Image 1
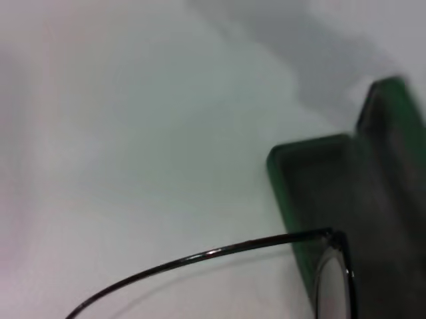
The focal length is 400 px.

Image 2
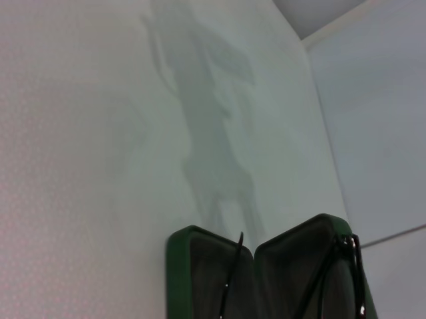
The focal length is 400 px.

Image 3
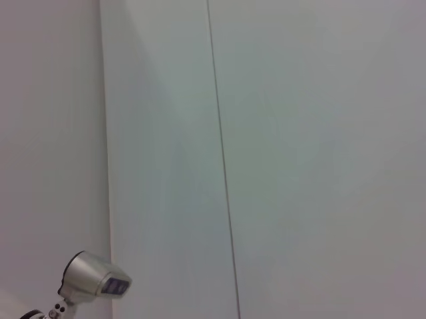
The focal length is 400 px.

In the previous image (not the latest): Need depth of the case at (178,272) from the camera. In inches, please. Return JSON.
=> {"value_in": 7.8}
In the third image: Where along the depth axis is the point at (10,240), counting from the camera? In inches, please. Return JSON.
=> {"value_in": 28.3}
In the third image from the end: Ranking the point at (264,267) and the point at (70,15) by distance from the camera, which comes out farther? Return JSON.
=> {"value": "point at (70,15)"}
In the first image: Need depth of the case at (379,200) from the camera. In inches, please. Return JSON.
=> {"value_in": 10.2}
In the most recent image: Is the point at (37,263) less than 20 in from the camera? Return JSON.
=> {"value": false}
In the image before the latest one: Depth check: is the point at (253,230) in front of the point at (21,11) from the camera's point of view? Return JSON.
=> {"value": false}
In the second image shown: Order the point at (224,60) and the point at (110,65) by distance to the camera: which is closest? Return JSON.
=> {"value": "point at (110,65)"}
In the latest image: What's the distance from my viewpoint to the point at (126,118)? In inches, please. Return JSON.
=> {"value_in": 32.7}
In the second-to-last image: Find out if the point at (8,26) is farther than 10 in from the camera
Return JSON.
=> {"value": false}
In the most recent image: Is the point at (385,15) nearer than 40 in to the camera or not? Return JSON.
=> {"value": true}
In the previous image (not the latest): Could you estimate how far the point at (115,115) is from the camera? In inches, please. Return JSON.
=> {"value_in": 8.3}
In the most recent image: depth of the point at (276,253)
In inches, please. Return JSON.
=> {"value_in": 22.0}
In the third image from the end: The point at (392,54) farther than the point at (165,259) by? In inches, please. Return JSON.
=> {"value_in": 3.1}
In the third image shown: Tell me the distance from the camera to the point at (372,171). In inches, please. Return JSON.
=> {"value_in": 18.7}
